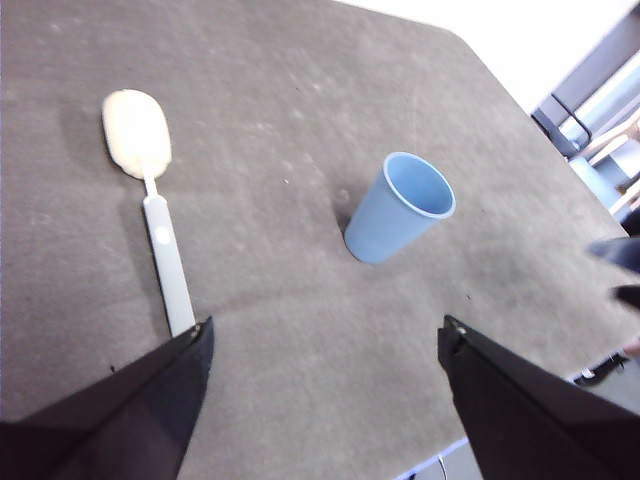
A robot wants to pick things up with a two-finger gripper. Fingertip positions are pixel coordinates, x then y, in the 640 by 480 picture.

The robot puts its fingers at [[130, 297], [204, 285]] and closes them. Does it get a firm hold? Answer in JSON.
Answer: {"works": false, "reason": "off_balance"}

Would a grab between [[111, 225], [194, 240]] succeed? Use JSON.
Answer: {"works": false, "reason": "off_balance"}

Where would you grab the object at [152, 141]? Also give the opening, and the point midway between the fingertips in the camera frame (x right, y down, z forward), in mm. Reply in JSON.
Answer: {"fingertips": [[128, 217], [174, 214]], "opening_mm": 40, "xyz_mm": [-158, -23, 410]}

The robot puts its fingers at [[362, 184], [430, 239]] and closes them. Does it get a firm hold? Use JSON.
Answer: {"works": true}

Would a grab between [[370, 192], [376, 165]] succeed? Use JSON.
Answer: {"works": false, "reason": "finger_hits_object"}

